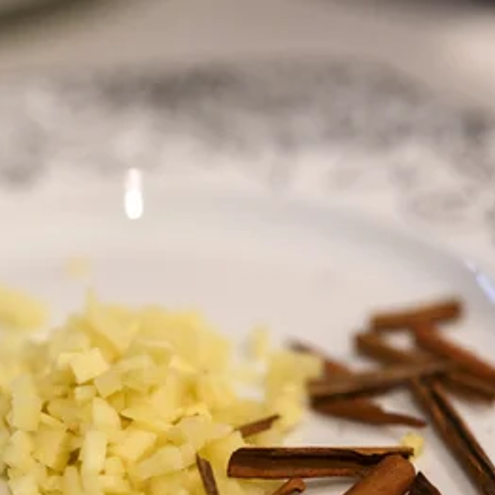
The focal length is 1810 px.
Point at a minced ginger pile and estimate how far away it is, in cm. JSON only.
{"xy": [106, 446], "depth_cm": 30.3}
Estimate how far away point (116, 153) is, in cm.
38.8
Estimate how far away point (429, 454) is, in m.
0.32
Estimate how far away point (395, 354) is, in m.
0.34
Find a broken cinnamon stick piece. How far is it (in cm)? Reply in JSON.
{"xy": [308, 461], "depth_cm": 30.8}
